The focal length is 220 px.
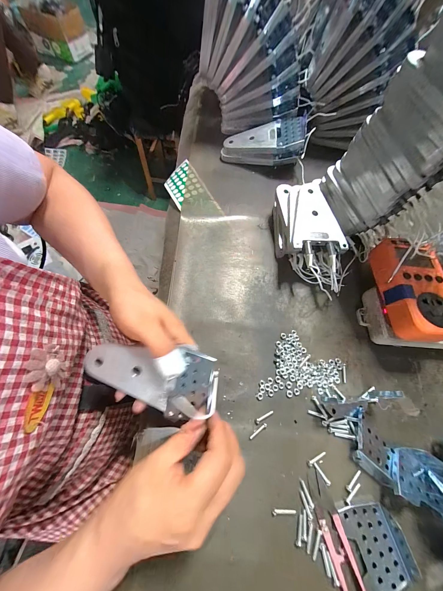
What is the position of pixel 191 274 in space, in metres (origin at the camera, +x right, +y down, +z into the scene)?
(-0.042, -0.031, 0.309)

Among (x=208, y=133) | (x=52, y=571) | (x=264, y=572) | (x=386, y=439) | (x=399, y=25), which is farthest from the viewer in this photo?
(x=208, y=133)

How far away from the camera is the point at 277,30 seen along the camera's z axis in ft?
1.076

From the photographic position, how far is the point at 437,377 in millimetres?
277

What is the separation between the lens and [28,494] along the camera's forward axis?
0.225m

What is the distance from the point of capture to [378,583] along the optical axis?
19.8cm

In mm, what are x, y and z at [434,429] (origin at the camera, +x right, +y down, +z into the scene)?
(249, 157, 254)

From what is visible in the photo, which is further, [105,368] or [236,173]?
[236,173]

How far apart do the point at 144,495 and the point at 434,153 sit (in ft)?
1.254

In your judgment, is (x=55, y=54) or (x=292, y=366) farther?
(x=55, y=54)

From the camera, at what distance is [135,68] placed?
2.564 ft

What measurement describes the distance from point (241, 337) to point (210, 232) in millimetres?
168

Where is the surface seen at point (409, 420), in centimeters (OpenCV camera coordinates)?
(22.3, 14.8, 25.7)

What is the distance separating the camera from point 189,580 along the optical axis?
0.641ft

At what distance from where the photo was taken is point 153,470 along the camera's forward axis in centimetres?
16.4

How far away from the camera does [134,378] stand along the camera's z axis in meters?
0.207

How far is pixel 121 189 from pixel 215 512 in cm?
161.8

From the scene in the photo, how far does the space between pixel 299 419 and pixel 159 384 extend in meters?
0.164

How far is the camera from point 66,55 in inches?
65.78

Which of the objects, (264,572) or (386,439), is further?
(386,439)

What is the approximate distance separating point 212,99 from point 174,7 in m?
0.257

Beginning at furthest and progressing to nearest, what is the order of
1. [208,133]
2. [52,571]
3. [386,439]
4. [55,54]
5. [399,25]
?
[55,54]
[208,133]
[399,25]
[386,439]
[52,571]

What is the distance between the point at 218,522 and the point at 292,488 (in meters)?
0.079
